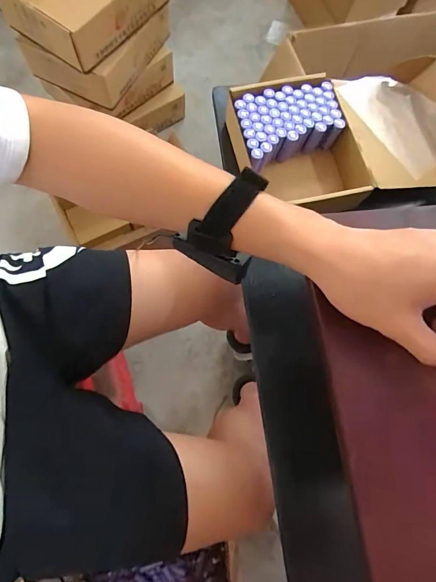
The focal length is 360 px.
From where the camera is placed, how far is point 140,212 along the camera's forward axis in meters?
0.283

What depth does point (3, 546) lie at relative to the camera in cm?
41.0

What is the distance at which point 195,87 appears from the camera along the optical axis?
1.184 meters

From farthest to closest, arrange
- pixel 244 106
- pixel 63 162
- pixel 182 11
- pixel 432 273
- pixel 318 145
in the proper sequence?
1. pixel 182 11
2. pixel 318 145
3. pixel 244 106
4. pixel 63 162
5. pixel 432 273

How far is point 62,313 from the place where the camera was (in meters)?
0.466

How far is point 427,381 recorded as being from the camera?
11.26 inches

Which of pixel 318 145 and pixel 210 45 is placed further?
pixel 210 45

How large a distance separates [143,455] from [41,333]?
20.3 centimetres

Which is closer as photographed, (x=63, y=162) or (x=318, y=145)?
(x=63, y=162)

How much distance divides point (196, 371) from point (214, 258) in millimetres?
791

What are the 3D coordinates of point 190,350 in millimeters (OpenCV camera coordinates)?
(-81, 164, 1061)

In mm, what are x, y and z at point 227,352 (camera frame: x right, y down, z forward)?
(23, 170, 1069)

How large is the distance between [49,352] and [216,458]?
26.5 centimetres

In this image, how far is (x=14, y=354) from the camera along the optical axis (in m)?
0.436

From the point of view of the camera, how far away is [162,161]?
0.821 feet

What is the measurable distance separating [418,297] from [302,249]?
7.8cm

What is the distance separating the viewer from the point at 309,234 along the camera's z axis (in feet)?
0.812

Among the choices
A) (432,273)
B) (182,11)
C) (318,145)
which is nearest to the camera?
(432,273)

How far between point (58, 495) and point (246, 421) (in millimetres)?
344

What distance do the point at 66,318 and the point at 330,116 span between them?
0.420m

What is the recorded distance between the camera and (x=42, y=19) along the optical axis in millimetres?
716

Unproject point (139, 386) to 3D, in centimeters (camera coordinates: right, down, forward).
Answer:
(-22.3, 25.9, 103.4)
